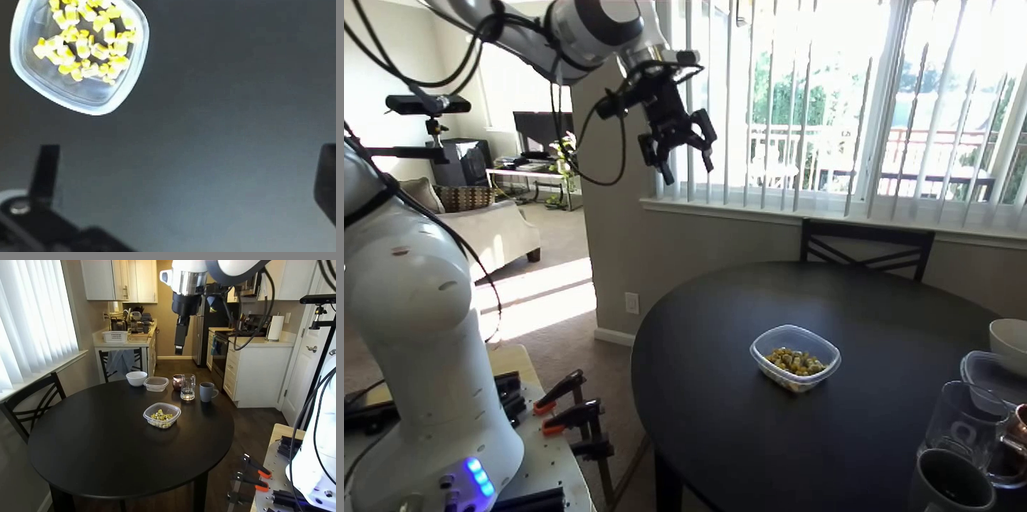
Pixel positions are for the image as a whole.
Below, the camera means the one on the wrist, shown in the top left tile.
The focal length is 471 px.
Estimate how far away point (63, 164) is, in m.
0.773
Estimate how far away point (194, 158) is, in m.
0.681
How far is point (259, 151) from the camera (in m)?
0.641
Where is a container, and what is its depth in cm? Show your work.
Location: (32, 62)
Edges: (14, 11), (140, 70)
Apparent size = √((140 - 14)² + (70 - 11)²) = 139 px
Actual size ≈ 18.3 cm
Depth = focal length · actual size / apparent size = 471 · 18.3 / 139 = 62.0 cm
